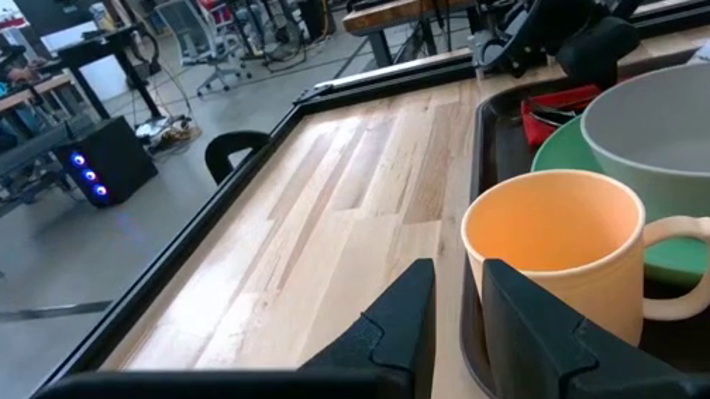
Prompt: What direction, left or right, puts the gripper in line with the cup seen at x=555, y=222?
Response: Right

Prompt: Forward distance along the gripper's axis, fingertips to the cup seen at x=555, y=222?
Response: Around 5.5 inches

